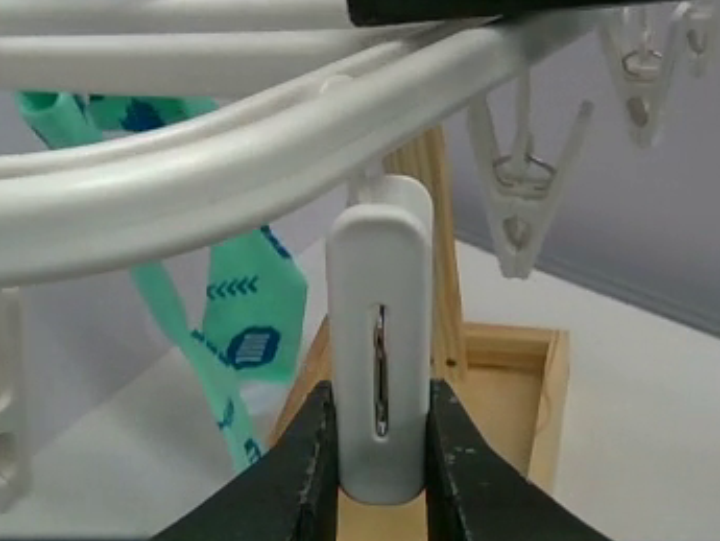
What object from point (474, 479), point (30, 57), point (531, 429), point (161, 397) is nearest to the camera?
point (474, 479)

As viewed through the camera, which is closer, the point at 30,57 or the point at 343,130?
the point at 343,130

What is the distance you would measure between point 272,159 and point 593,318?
0.741 meters

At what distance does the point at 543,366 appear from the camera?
748 mm

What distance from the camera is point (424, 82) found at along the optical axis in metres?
0.124

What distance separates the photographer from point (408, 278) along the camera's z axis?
5.07 inches

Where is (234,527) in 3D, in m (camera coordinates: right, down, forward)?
(-0.013, 0.026, 0.083)

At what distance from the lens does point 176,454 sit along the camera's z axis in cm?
77.1

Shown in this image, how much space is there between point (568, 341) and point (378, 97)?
649mm

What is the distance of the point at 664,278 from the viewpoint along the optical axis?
85.6 cm

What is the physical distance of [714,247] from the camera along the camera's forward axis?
2.610 ft

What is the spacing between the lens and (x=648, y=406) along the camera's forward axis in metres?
0.716

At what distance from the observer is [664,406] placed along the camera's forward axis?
713 millimetres

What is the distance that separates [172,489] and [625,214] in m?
0.532

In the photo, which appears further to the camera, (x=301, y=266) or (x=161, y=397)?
(x=301, y=266)

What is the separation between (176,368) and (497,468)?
80.0 centimetres

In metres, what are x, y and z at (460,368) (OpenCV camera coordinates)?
(0.095, 0.092, 0.762)
